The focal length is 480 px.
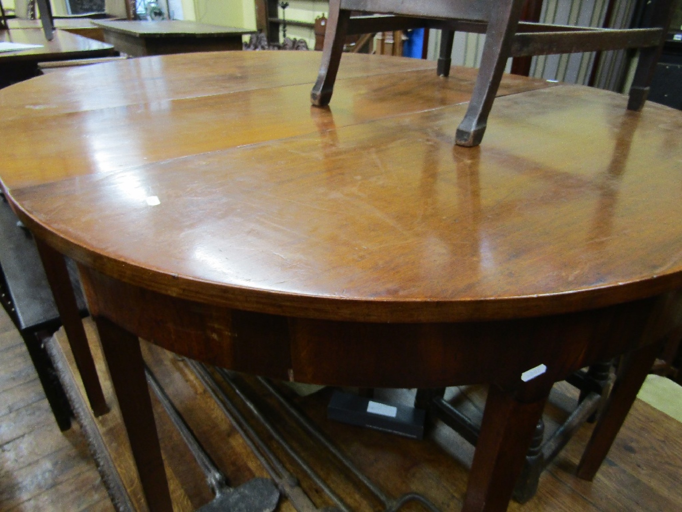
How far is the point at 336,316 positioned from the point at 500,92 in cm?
92

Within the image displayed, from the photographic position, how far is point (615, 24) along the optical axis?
7.95 ft

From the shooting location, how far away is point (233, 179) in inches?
23.3

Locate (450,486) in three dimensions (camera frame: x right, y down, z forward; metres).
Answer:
(0.23, 0.48, 1.01)

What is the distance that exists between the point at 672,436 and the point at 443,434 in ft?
1.78

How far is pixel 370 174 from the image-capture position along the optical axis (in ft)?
2.00

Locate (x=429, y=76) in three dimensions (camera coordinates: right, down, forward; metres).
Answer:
(0.23, -0.47, 1.26)

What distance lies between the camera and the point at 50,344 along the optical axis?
127 cm

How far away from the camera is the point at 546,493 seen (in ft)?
3.31

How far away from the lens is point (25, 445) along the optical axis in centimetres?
120

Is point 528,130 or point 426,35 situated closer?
point 528,130

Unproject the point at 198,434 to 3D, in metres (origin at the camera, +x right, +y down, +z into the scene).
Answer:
(-0.33, 0.41, 1.12)

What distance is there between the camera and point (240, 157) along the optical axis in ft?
2.18

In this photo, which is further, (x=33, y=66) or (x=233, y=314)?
(x=33, y=66)

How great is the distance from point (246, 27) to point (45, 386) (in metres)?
6.10

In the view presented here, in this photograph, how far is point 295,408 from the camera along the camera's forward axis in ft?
3.84

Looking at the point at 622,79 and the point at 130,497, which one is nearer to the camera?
the point at 130,497

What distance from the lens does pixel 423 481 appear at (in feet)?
3.34

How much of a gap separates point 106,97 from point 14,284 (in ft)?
1.47

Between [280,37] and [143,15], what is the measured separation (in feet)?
10.3

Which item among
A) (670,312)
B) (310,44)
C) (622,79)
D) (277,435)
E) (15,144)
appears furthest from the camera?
(310,44)

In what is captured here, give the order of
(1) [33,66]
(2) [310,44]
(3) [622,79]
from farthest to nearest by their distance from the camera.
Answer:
(2) [310,44] > (3) [622,79] > (1) [33,66]

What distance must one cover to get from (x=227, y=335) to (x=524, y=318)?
263 millimetres
